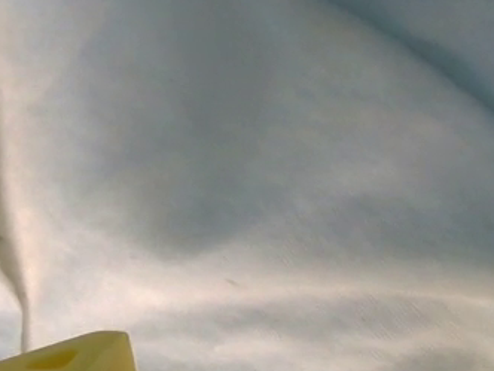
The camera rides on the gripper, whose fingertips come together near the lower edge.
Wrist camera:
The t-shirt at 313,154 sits 3 centimetres from the gripper's fingertips.
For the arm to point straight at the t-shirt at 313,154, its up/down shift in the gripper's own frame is 3 centimetres up.
